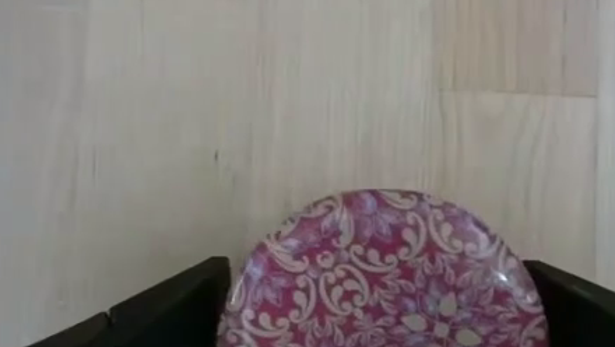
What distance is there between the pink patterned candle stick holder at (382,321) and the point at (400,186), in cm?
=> approximately 5 cm
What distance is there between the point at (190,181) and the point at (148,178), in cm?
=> approximately 1 cm
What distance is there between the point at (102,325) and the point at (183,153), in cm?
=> approximately 6 cm
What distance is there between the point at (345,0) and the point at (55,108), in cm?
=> approximately 8 cm
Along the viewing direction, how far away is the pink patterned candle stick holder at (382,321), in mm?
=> approximately 79 mm
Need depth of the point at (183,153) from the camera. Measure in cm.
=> approximately 12 cm
